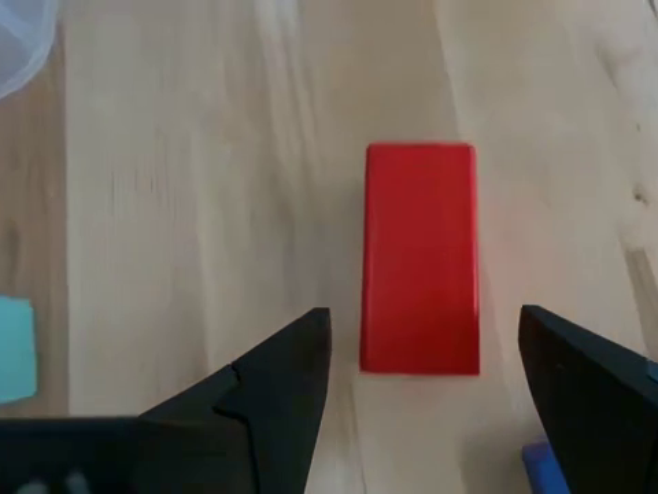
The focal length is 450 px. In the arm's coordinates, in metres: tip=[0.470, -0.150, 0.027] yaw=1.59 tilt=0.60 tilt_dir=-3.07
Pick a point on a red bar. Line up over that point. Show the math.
Red bar: at (420, 257)
Going straight down, the gripper lands at: (431, 324)
Gap right in the picture ≈ -0.003 m
Gap up in the picture ≈ 0.017 m
Picture right, in the arm's axes = (cos(yaw), sin(yaw)) = (cos(1.59), sin(1.59)) = (-0.019, 1.000)
Picture up, in the arm's axes = (-sin(yaw), cos(yaw)) = (-1.000, -0.019)
Move = gap right × picture right + gap up × picture up = -0.003 × (-0.019, 1.000) + 0.017 × (-1.000, -0.019) = (-0.017, -0.003) m
Target = tip + move = (0.470, -0.150) + (-0.017, -0.003) = (0.453, -0.153) m
Distance to move = √((-0.017)² + (-0.003)²) = 0.017 m
Lined up already (within 0.02 m)? 0.017 < 0.02, so yes
